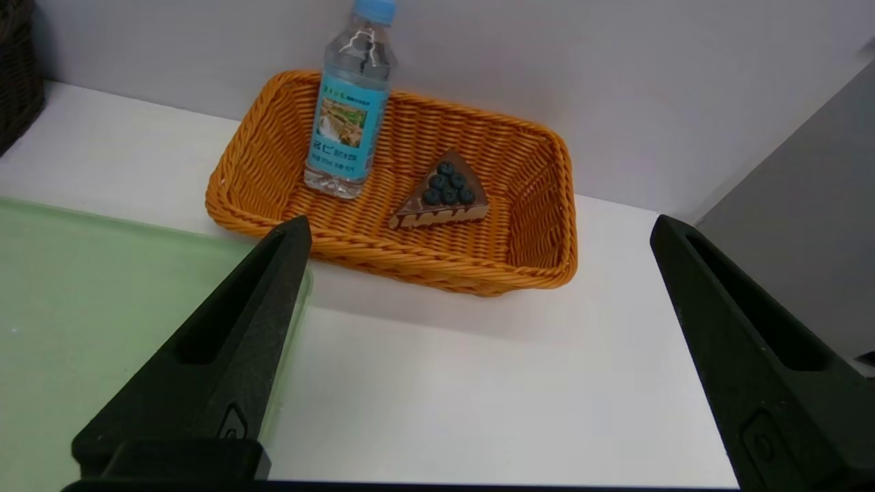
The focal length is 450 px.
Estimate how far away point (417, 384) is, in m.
0.365
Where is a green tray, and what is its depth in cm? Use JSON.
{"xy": [102, 307], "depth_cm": 35.0}
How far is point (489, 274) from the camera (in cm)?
33.9
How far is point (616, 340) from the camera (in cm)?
42.9
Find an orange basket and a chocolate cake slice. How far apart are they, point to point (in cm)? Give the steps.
Orange basket: at (423, 260), depth ≈ 33.2 cm
Chocolate cake slice: at (443, 195), depth ≈ 40.8 cm
Gap in the image plane ≈ 6.0 cm
Depth gap = 40.8 - 33.2 = 7.6 cm
Distance = √(gap in the image plane² + depth gap²) = √(6.0² + 7.6²) = 9.7 cm
